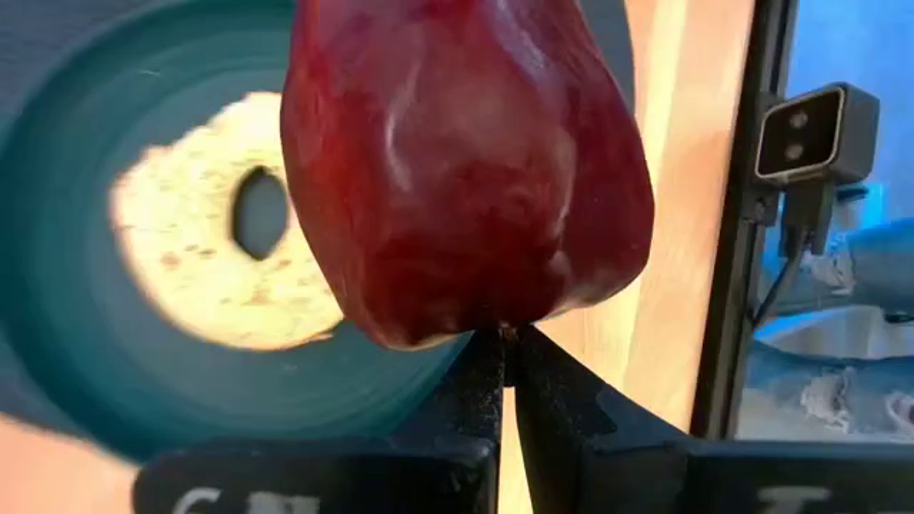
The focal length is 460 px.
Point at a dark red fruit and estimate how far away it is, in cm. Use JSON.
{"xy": [467, 170], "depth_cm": 7.4}
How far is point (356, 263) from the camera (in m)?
0.082
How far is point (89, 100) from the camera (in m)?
0.180
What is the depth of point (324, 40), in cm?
7.7
